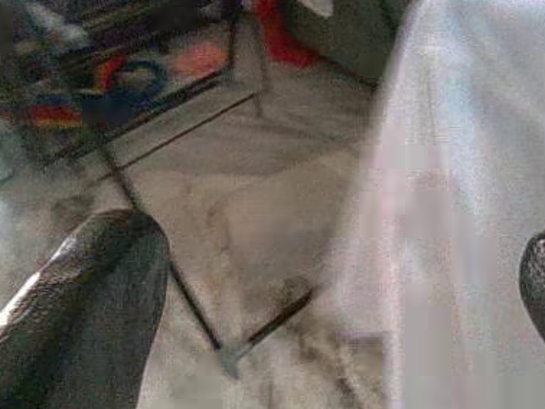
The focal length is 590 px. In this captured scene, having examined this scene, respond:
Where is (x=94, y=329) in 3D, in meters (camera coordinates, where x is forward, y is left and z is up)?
(0.072, 0.021, -0.015)

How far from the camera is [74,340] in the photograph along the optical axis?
0.07 m

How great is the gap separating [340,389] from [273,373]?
113 mm

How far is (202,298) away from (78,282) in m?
1.02

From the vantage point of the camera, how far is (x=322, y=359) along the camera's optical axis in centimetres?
94.1

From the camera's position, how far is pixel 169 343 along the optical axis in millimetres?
1015

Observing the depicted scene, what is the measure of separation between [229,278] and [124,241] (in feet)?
3.34

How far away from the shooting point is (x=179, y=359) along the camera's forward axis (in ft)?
3.25

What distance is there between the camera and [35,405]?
0.06 meters

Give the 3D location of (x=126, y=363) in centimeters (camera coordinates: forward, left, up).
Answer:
(8.3, 2.0, -2.2)

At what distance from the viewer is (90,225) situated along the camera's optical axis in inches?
3.68

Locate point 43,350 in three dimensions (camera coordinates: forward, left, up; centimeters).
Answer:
(6.5, 2.5, -1.6)

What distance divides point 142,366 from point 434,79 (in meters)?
0.17

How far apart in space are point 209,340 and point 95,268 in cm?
86.4

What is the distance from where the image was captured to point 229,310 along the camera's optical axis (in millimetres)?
1041

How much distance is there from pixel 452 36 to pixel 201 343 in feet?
2.84

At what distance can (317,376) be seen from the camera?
920 millimetres

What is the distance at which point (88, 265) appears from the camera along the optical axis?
7.8cm
